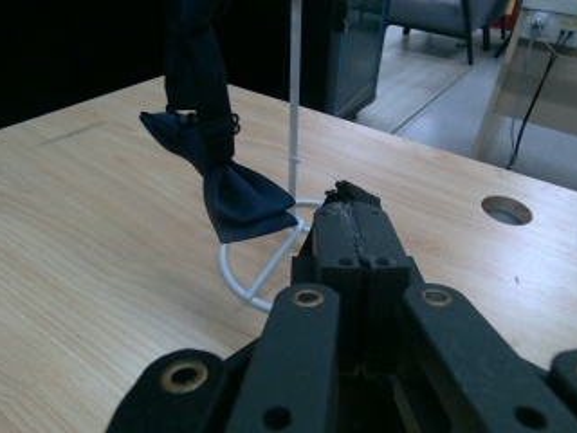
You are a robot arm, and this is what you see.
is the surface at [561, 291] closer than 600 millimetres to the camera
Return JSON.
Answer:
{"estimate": true}
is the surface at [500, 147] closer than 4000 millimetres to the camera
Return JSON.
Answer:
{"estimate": true}
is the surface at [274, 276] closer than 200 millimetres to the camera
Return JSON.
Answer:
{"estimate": false}
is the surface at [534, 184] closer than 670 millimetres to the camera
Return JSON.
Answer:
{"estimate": true}
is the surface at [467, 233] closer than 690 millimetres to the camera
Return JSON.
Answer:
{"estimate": true}
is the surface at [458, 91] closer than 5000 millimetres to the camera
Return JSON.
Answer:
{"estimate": true}
